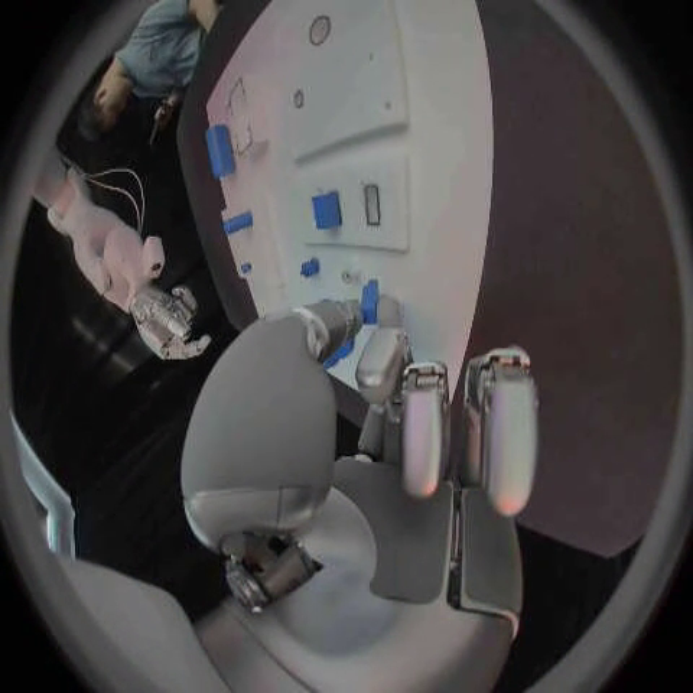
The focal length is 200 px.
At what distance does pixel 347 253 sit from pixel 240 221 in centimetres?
15.1

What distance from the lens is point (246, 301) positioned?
0.398m

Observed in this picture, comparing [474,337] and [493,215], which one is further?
[474,337]

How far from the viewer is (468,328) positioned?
13.0 centimetres

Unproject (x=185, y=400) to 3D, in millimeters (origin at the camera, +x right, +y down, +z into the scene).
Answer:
(-794, 208, 735)

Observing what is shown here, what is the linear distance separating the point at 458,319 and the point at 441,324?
15 millimetres

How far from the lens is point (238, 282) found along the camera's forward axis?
0.379m

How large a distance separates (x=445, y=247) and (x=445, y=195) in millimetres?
28

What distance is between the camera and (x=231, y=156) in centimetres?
19.2

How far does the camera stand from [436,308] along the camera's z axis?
0.140 m

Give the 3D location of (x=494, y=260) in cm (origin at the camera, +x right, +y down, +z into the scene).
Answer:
(9.0, -4.3, 9.9)

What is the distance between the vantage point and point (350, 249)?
167 mm

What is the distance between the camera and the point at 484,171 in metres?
0.079

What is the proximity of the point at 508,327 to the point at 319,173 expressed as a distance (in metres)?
0.176

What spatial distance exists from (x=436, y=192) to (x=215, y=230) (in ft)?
1.465

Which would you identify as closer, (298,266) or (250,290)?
(298,266)

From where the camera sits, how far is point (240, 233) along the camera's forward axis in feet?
0.866

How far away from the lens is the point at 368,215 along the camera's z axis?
0.440ft

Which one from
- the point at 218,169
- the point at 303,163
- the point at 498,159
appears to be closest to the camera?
the point at 498,159

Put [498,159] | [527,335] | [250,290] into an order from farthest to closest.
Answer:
1. [250,290]
2. [527,335]
3. [498,159]

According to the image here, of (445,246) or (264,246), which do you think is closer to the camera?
(445,246)

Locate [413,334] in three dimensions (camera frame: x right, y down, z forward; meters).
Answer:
(0.055, -0.009, 0.166)

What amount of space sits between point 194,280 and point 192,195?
0.544 meters
